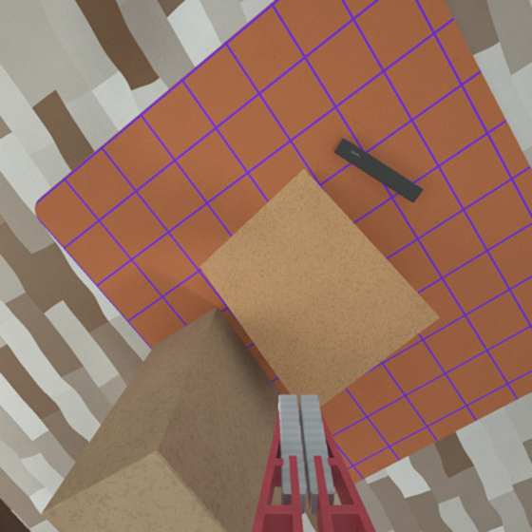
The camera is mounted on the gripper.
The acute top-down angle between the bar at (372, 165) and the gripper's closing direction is 31°.
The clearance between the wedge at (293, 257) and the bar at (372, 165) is 2.2 cm.
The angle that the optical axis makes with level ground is 74°.
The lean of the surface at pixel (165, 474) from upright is 89°.
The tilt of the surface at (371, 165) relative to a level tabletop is 0°.
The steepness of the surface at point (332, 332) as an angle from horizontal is 28°.
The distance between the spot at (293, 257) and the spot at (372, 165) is 8.1 cm.
